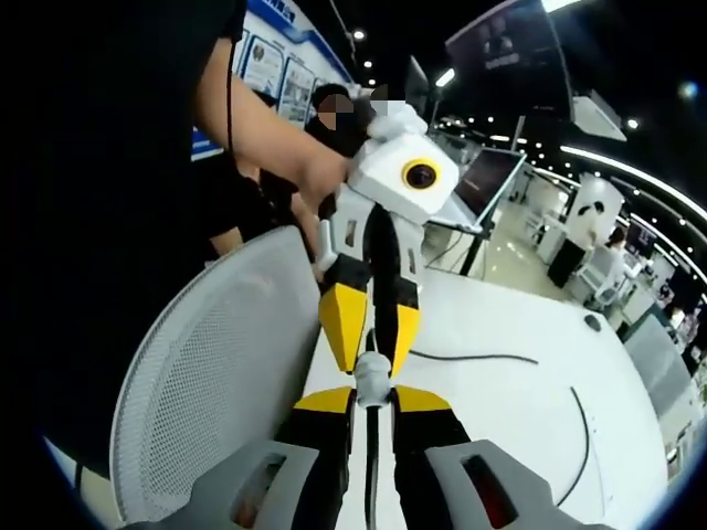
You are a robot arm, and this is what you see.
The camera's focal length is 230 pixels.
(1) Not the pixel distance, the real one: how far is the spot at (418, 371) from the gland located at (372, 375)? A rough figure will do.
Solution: 11 in
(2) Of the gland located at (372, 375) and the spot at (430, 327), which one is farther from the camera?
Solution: the spot at (430, 327)
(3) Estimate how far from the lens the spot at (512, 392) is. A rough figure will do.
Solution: 13 in
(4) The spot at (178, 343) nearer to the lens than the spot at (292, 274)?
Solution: yes
